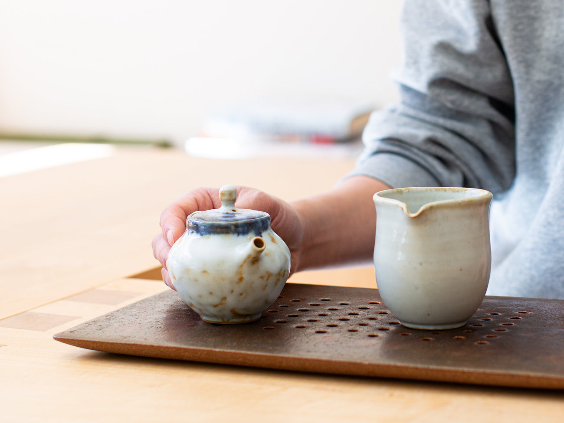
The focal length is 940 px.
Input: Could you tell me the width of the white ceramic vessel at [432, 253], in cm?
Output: Around 7.6 cm.
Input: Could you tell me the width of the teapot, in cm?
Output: Around 8.3 cm.
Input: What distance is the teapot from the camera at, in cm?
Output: Around 63.3 cm.
